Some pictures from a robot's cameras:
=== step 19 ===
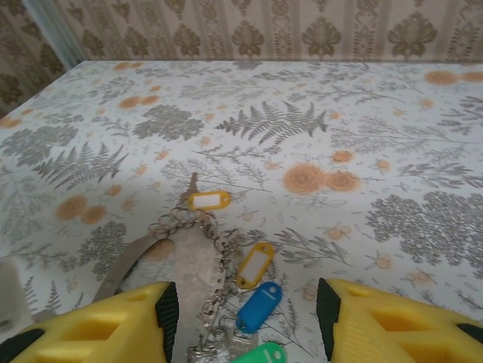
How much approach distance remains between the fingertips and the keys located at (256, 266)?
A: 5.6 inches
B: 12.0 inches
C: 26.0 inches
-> A
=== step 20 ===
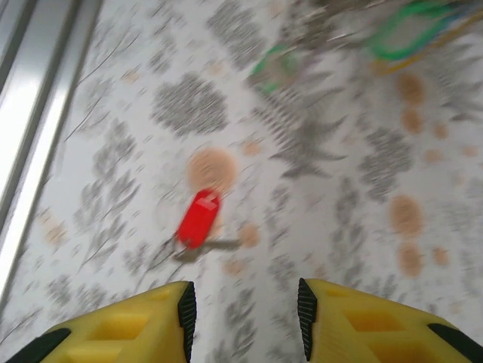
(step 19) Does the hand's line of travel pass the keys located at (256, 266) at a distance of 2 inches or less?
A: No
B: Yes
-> A
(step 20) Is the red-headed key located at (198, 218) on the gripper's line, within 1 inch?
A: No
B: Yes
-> A
